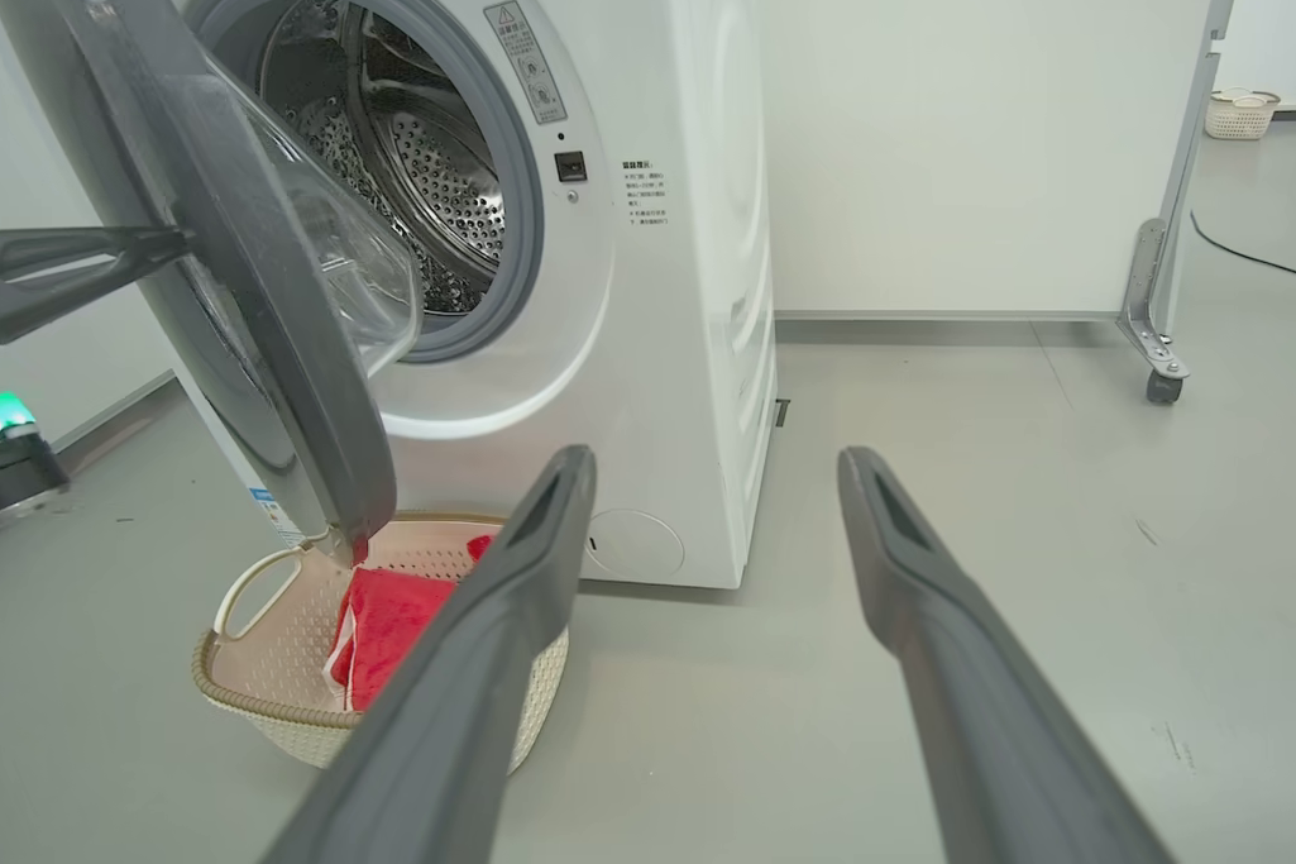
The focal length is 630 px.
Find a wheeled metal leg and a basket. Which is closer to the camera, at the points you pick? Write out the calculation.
Wheeled metal leg: pixel (1166, 381), depth ≈ 84.4 cm
Basket: pixel (256, 666), depth ≈ 53.4 cm
Comparison: 53.4 < 84.4
Answer: basket
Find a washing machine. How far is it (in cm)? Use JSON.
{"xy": [508, 90], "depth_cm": 41.3}
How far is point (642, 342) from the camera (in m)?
0.485
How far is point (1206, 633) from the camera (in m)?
0.549
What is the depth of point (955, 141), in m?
0.863
